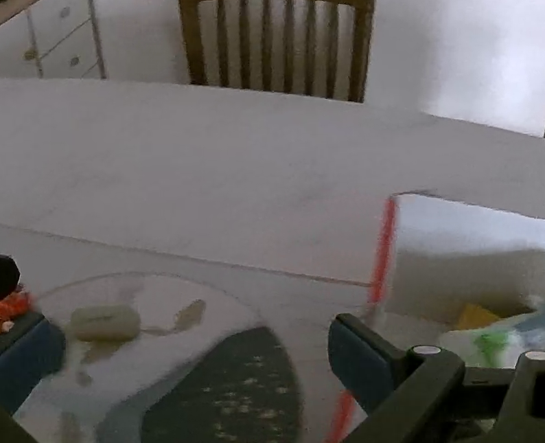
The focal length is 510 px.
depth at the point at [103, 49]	133.0 centimeters
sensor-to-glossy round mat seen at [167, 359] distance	34.4 centimeters
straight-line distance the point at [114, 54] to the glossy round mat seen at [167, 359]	120.1 centimeters
